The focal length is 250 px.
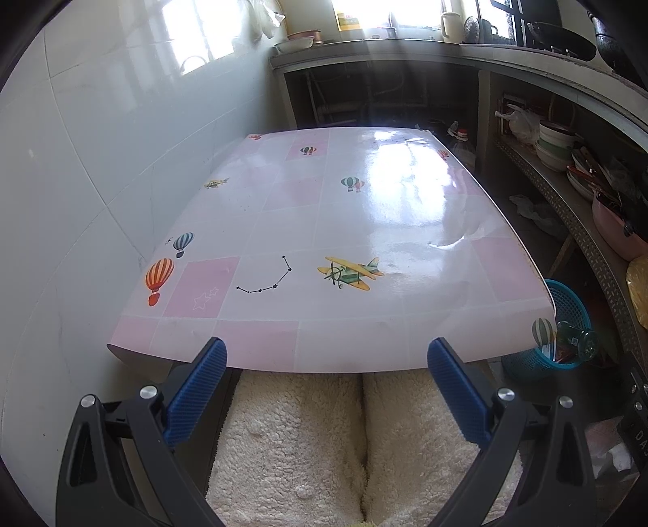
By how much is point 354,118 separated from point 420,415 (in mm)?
1759

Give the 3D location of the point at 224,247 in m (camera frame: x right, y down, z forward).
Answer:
(-0.143, -0.037, 0.338)

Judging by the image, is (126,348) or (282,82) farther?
(282,82)

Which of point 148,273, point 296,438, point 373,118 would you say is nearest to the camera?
point 296,438

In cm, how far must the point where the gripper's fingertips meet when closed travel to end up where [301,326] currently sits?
10.5

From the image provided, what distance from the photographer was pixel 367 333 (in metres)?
0.21

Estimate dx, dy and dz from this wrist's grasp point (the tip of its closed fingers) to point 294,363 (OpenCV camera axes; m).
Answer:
(-0.026, 0.045, 0.078)

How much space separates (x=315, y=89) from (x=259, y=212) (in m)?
1.50

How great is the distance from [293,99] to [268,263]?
1256 mm

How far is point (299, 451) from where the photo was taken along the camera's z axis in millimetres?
176

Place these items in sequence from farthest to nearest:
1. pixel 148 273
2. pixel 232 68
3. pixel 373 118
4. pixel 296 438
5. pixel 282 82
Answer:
1. pixel 373 118
2. pixel 282 82
3. pixel 232 68
4. pixel 148 273
5. pixel 296 438

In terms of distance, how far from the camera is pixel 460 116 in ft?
3.83

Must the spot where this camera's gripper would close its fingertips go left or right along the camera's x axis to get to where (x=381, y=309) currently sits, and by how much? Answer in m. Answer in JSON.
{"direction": "right", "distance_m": 0.054}

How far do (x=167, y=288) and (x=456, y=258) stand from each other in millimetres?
375

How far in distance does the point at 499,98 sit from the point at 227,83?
1071 millimetres

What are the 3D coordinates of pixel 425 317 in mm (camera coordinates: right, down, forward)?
(93, 40, 213)

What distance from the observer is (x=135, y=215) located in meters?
0.38

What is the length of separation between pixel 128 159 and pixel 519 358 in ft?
3.23

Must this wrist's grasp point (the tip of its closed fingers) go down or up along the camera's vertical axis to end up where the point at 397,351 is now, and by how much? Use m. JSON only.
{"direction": "down", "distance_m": 0.032}

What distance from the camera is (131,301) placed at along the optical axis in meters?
0.30

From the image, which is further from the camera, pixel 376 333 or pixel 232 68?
pixel 232 68

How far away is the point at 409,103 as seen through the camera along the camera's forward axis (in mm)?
1203

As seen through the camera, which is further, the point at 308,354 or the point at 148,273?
the point at 148,273

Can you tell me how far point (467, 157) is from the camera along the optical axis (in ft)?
3.11

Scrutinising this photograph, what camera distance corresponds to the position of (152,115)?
36.7cm

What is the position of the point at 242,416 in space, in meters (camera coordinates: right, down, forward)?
(-0.077, 0.135, 0.199)

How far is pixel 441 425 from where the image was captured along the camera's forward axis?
16.2cm
